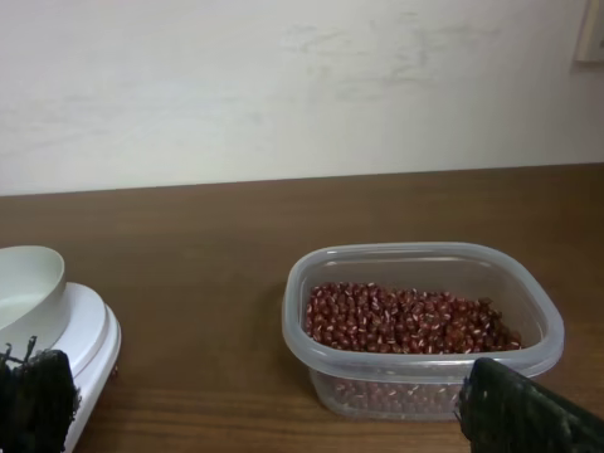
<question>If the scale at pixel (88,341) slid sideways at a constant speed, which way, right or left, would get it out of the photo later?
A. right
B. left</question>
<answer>A.</answer>
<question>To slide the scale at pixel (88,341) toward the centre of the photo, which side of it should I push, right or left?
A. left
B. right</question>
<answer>A.</answer>
